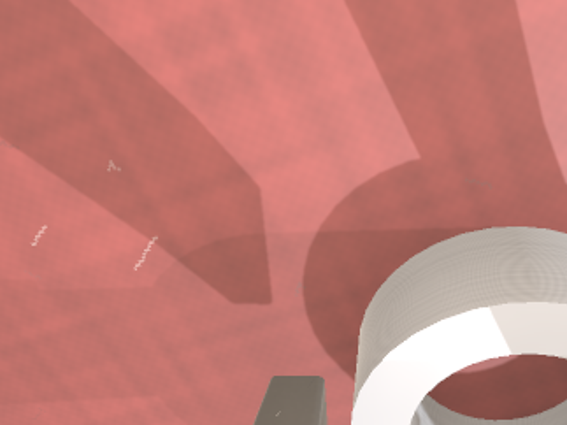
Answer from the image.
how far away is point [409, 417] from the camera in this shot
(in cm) I'd say 9.3 cm.
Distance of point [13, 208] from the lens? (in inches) It's roughly 4.3 in from the lens.
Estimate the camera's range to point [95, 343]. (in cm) 12.1 cm from the camera.
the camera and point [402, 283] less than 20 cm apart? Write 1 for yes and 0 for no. 1
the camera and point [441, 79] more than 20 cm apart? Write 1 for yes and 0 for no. 0
